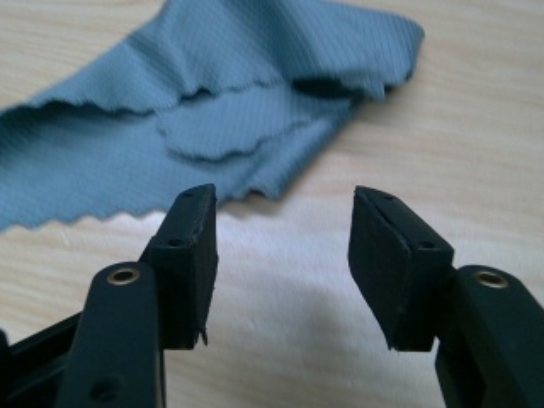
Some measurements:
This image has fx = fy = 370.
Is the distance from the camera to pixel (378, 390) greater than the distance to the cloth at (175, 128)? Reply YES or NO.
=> NO
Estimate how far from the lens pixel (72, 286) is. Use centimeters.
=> 12.5 cm
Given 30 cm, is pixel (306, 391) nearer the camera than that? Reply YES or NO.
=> YES
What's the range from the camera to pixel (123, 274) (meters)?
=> 0.069 m
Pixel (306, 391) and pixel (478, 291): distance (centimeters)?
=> 6.6 cm
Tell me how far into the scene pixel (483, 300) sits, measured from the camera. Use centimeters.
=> 6.4 cm
